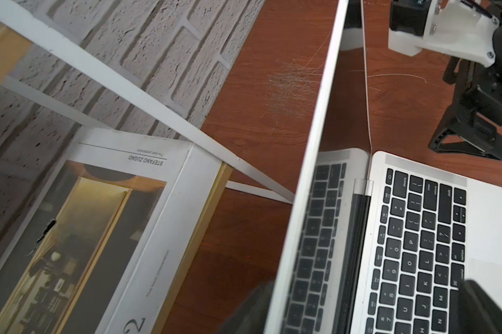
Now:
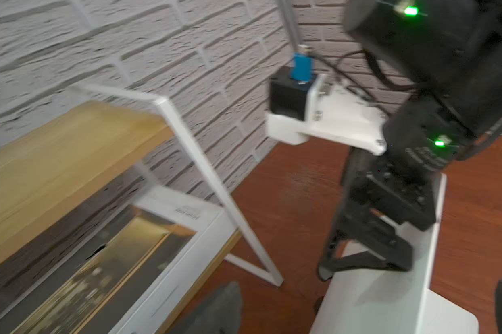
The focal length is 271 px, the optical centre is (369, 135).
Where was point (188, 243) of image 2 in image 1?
[161, 198]
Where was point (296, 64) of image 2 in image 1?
moved
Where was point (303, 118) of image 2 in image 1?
moved
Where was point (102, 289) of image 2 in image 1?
[69, 278]
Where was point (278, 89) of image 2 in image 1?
moved
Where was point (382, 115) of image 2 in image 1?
moved
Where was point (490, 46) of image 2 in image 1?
moved
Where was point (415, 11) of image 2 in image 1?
moved
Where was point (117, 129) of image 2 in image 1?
out of view
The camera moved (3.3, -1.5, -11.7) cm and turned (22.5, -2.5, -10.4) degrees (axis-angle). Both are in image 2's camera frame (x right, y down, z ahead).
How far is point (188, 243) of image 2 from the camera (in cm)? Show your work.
In image 1: (161, 198)
Lens distortion: small, but non-square pixels can throw off triangulation
Depth by eye ≈ 32.9 cm
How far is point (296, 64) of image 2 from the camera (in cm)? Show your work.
In image 1: it moved, so can't triangulate
Depth by eye ≈ 18.7 cm
